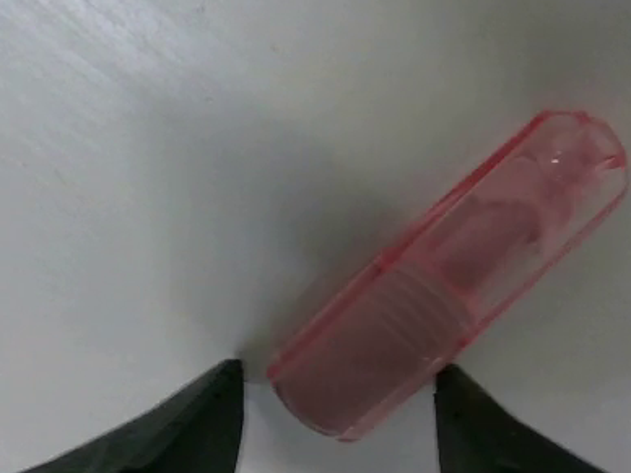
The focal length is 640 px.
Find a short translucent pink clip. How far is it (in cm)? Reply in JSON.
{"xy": [480, 249], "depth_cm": 11.9}
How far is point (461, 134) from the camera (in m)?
0.110
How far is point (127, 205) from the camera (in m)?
0.123
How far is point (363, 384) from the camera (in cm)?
13.8
